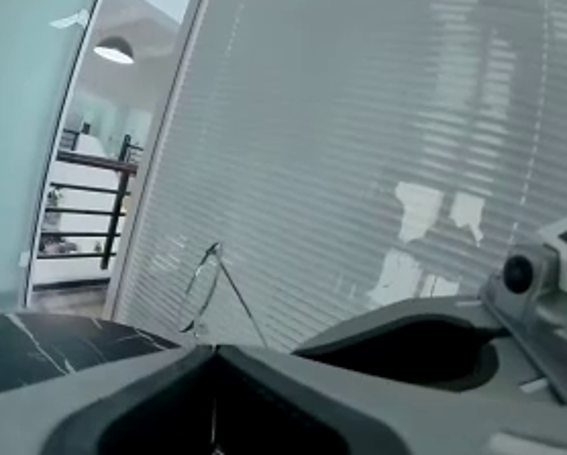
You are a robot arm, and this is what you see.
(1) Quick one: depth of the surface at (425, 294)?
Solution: 22.9 inches
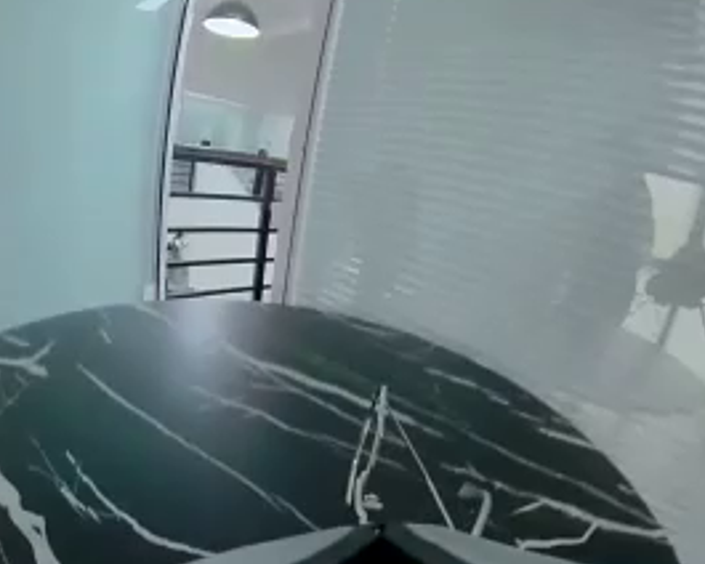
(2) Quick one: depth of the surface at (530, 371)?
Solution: 23.4 inches
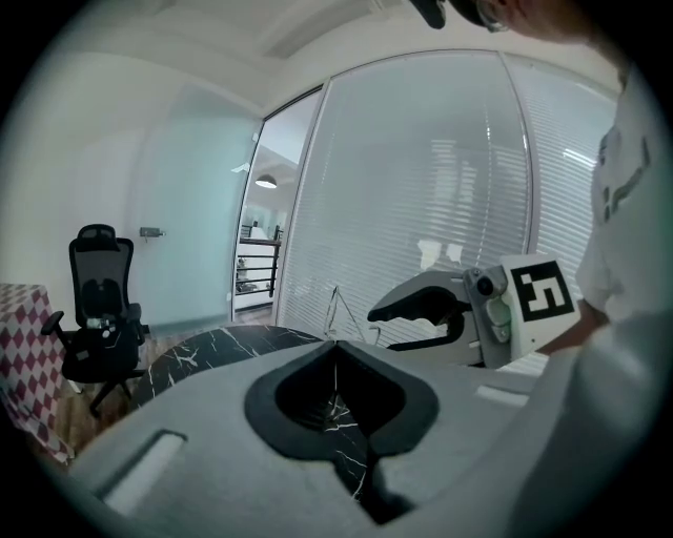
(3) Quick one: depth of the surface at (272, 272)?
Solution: 93.9 inches
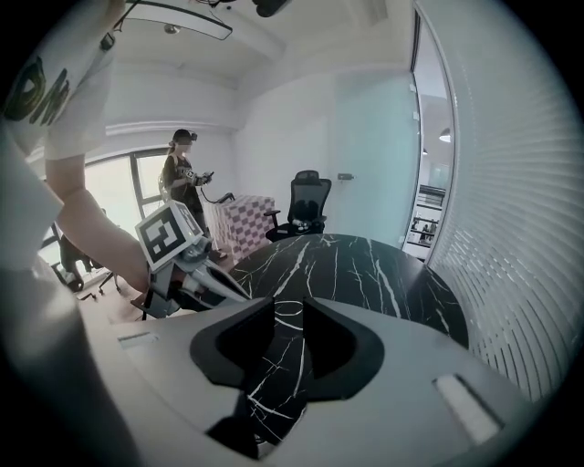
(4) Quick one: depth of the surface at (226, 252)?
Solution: 71.6 inches
